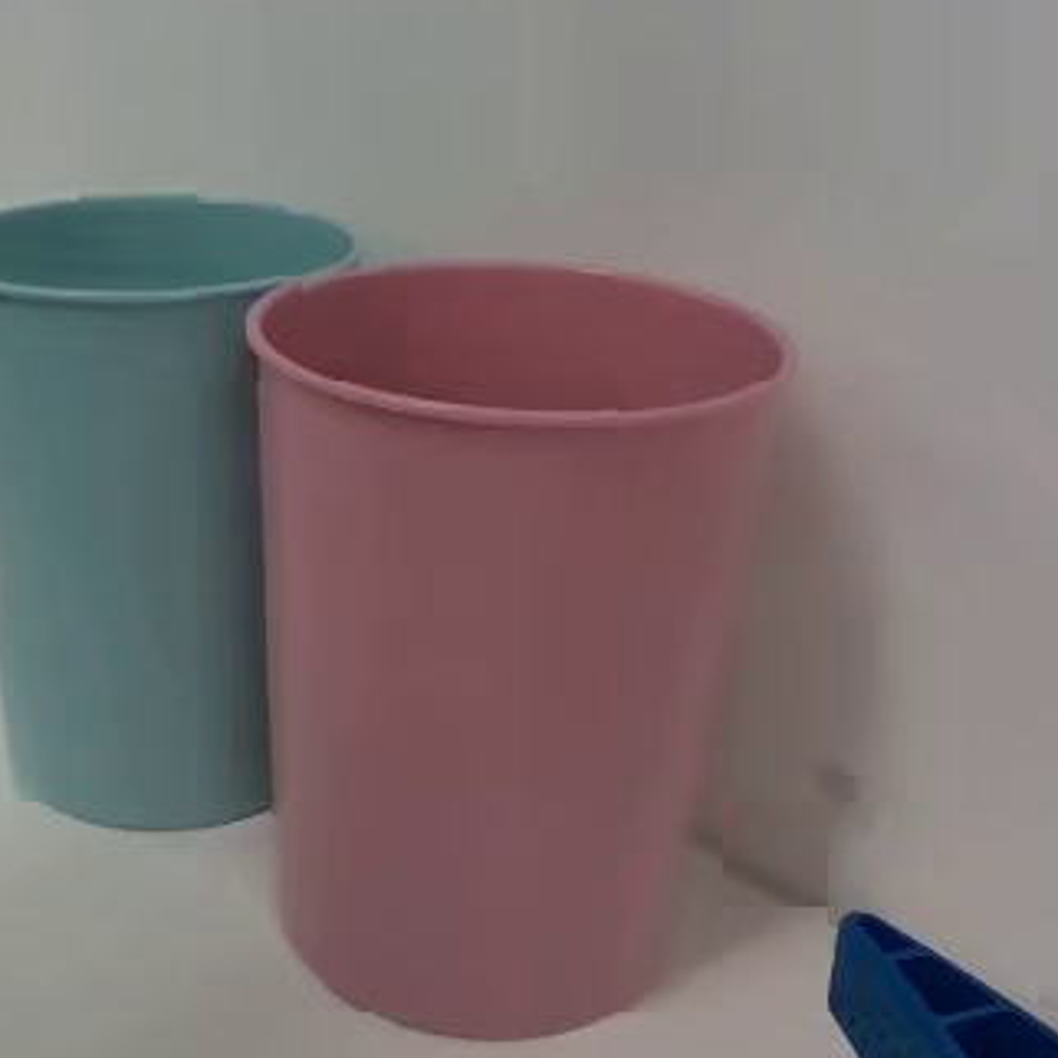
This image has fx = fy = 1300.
the pink bin at x=504, y=573 longest dimension (centimetres):
26
the pink bin at x=504, y=573_width (centimetres):
14
